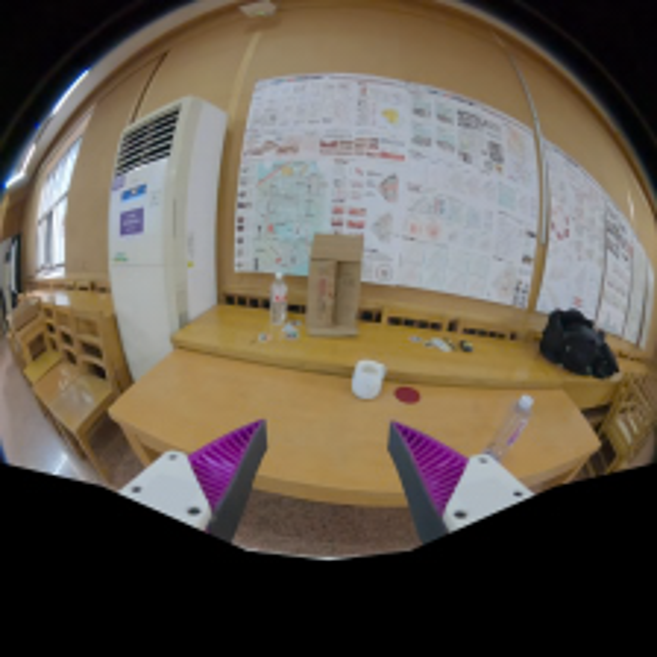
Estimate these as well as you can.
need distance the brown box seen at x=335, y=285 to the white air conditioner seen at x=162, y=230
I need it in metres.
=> Approx. 0.788 metres
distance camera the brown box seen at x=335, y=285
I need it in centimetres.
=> Approx. 111.1 centimetres
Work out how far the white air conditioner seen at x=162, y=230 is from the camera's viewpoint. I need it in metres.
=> Approx. 0.818 metres
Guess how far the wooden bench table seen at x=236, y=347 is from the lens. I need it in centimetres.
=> Approx. 90.3 centimetres
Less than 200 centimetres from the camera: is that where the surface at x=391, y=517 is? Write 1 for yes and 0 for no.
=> 1
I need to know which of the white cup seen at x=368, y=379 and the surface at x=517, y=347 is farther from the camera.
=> The surface at x=517, y=347
